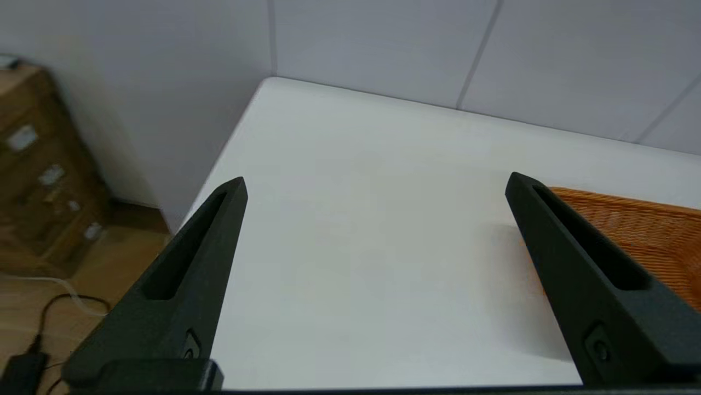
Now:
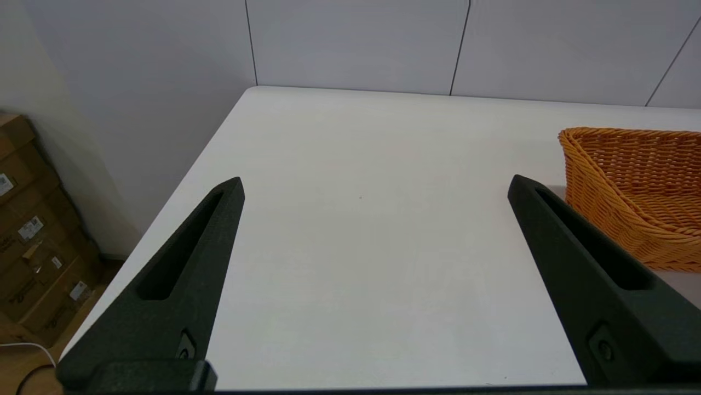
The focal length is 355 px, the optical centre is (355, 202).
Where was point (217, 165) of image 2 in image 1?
[234, 173]
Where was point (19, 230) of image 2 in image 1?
[41, 177]
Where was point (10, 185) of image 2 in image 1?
[34, 136]
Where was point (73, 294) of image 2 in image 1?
[88, 234]
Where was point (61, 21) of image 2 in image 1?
out of view
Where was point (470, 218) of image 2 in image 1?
[450, 253]
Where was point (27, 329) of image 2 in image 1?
[49, 262]
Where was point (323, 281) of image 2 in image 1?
[318, 304]
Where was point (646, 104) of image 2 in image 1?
[639, 141]
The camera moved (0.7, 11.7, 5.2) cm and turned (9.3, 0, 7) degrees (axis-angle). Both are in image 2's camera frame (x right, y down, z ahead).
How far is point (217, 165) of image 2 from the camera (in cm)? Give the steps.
Same point in image 1: (234, 173)
Lens distortion: small
Without the rotation = (234, 173) rotated by (-9.3, 0, -7) degrees = (234, 246)
Parallax in y = 246 − 165 = 81 px
Pixels from centre = 246 − 202 = 44 px
Depth = (focal length × move down − pixels from centre × move ahead) / parallax = (355 × 11.7 − 44 × 5.2) / 81 = (4153.5 − 228.8) / 81 = 3924.7 / 81 = 48.5 cm
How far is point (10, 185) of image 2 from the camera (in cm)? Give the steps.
Same point in image 1: (34, 136)
Lens distortion: small
Without the rotation = (34, 136) rotated by (-9.3, 0, -7) degrees = (34, 233)
Parallax in y = 233 − 185 = 48 px
Pixels from centre = 233 − 202 = 31 px
Depth = (focal length × move down − pixels from centre × move ahead) / parallax = (355 × 11.7 − 31 × 5.2) / 48 = (4153.5 − 161.2) / 48 = 3992.3 / 48 = 83.2 cm
